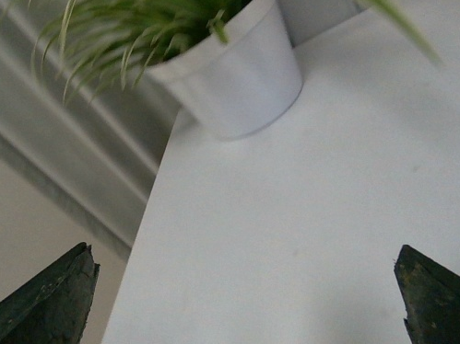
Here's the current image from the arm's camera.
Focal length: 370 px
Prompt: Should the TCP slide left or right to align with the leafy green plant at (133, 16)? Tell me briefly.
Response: Horizontally, the leafy green plant at (133, 16) is offset from the gripper to the left.

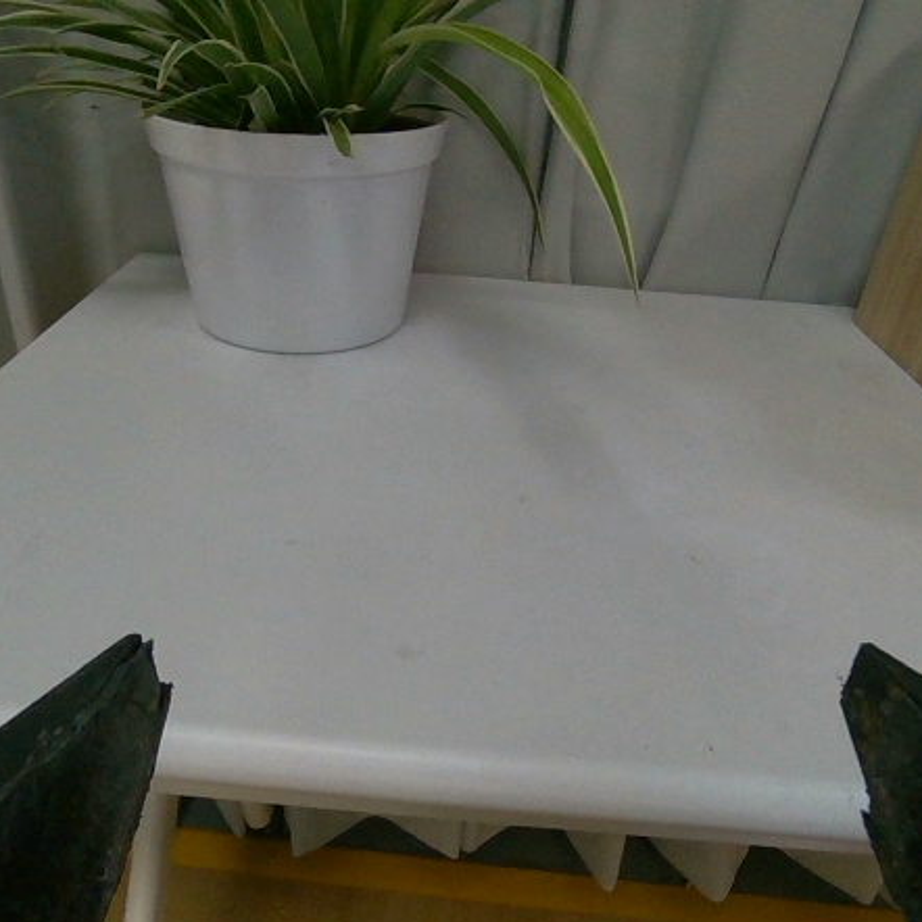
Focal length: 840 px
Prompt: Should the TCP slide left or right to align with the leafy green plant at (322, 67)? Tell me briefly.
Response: Horizontally, the leafy green plant at (322, 67) is offset from the gripper to the left.

